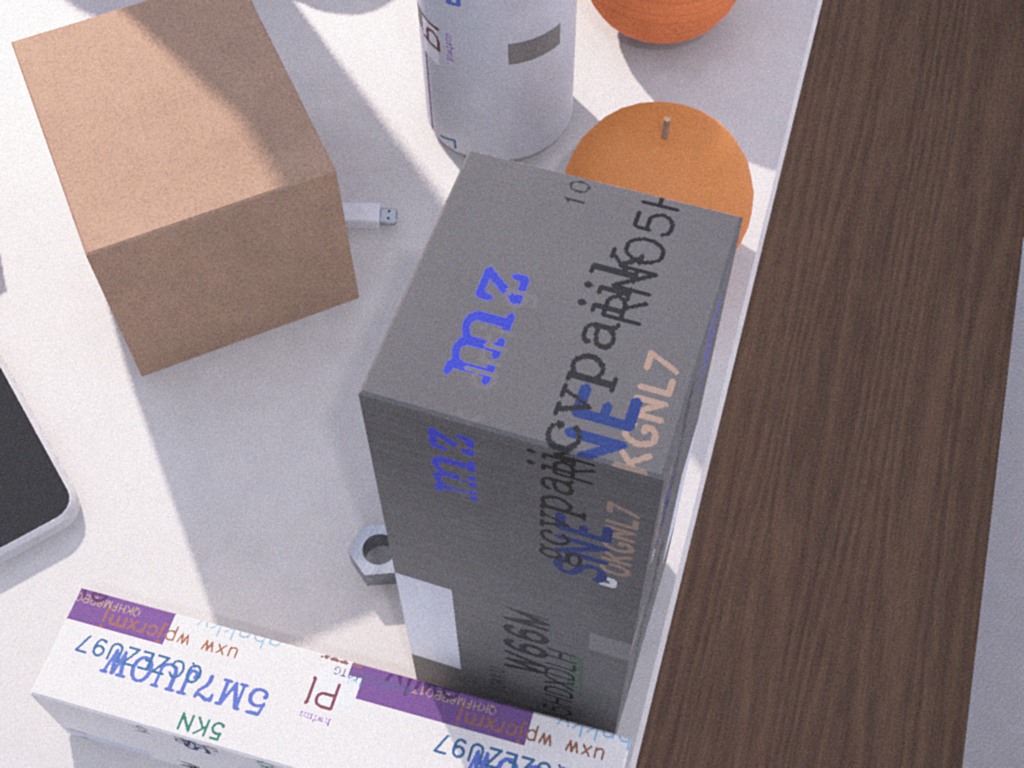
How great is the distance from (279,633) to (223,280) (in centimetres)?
13.5

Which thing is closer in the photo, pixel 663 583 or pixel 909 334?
pixel 663 583

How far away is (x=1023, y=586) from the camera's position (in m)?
1.211

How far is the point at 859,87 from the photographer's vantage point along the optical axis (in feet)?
5.698

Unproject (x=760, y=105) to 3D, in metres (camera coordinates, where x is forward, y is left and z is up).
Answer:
(0.605, -0.113, 0.127)

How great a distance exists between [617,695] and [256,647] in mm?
117

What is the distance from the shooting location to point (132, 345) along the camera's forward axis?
20.17 inches

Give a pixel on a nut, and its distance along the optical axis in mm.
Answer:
[360, 553], 479 mm

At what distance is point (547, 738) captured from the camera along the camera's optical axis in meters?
0.411

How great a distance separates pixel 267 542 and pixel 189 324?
92 millimetres

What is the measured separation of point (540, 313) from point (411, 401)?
3.7cm

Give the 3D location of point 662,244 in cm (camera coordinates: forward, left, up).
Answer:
(31.2, -3.5, 3.3)

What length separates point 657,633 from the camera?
18.63 inches

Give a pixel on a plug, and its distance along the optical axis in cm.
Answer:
(368, 215), 56.5 cm

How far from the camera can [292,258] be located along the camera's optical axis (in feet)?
1.677

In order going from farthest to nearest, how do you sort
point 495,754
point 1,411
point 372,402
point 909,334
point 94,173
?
point 909,334
point 1,411
point 94,173
point 495,754
point 372,402

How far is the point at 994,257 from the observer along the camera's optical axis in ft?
5.217

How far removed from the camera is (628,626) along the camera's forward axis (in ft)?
1.158

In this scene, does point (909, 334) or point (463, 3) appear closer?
point (463, 3)
